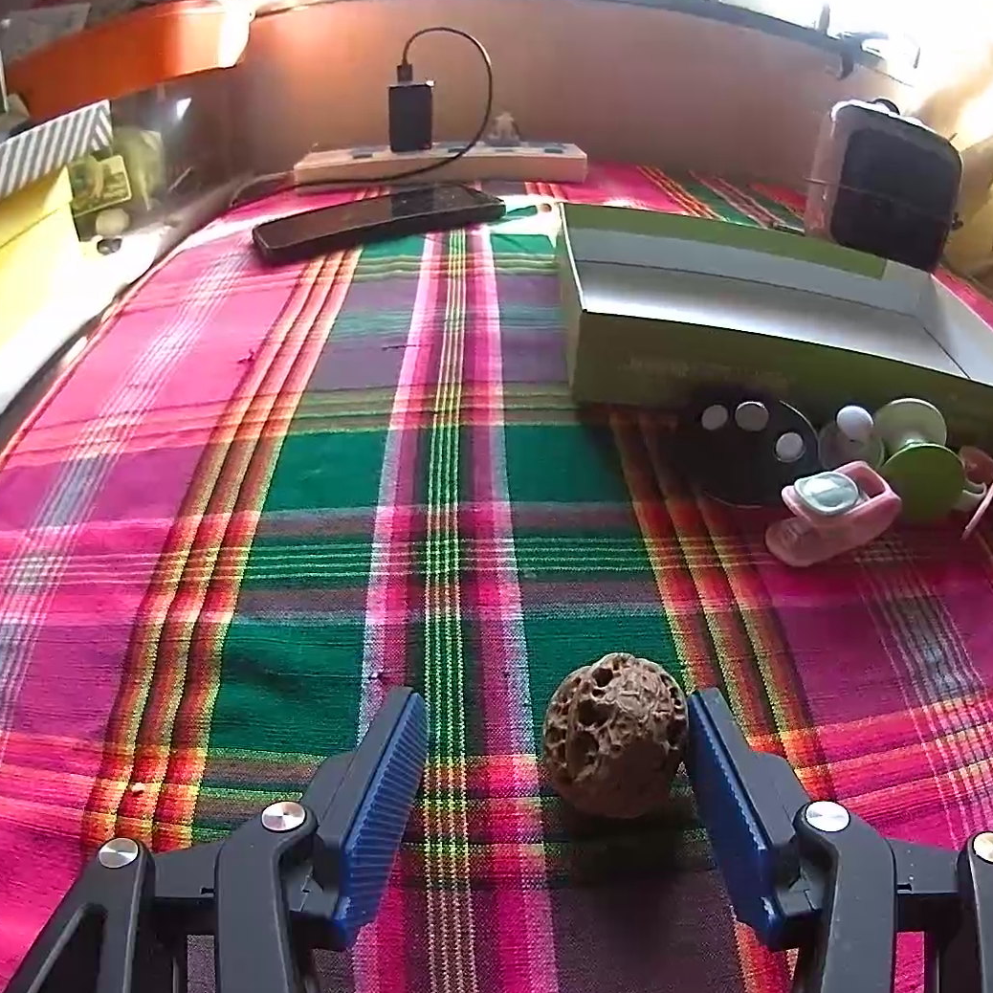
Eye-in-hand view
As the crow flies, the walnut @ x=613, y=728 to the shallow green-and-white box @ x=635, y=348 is 12.5 cm.
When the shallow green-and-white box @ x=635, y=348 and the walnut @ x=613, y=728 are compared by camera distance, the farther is the shallow green-and-white box.
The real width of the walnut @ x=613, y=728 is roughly 2.8 cm.
